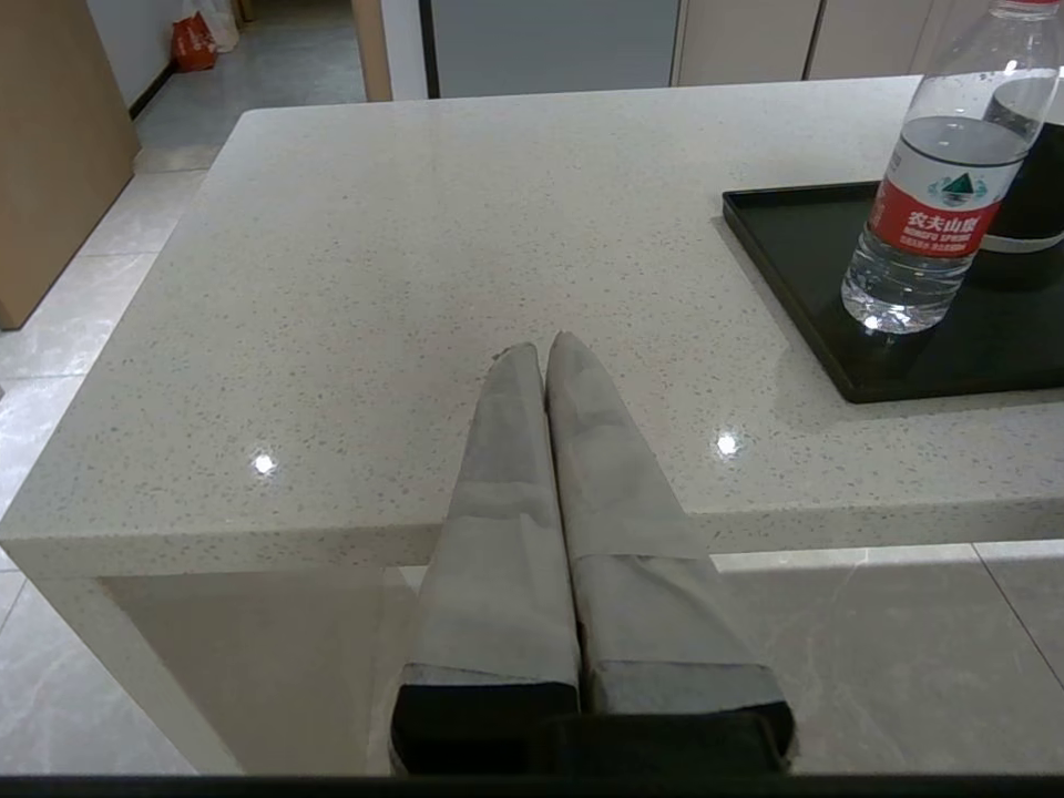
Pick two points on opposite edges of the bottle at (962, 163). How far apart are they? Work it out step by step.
True size ≈ 6.3 cm
Endpoints: (901, 133), (1008, 186)
Size in the image = √((1008 - 901)² + (186 - 133)²) = 119 px
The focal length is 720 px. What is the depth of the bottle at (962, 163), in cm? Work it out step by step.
Distance from the camera = focal length × true size / size in the image = 720 × 6.3 / 119 = 38.1 cm
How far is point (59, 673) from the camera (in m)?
1.011
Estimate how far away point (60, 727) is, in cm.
95.7
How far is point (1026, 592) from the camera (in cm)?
108.9
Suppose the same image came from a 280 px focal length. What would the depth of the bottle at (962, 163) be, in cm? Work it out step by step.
Distance from the camera = focal length × true size / size in the image = 280 × 6.3 / 119 = 14.8 cm
